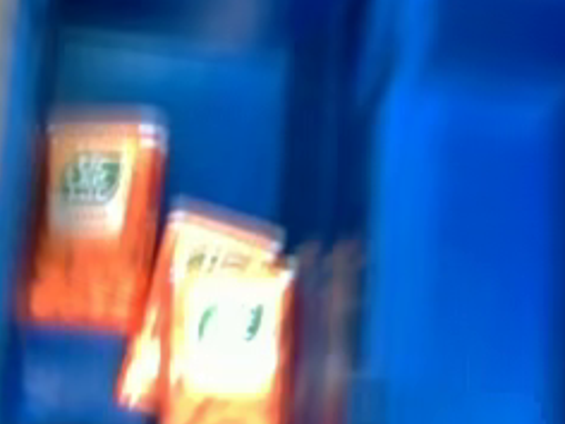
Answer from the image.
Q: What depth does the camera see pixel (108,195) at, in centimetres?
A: 23.7 cm
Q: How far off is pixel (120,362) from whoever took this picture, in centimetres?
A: 25.3 cm
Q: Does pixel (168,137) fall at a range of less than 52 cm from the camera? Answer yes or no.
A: yes
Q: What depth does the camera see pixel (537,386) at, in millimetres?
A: 296 mm
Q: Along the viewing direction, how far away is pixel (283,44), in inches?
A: 10.8 in
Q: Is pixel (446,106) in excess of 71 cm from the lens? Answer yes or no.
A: no
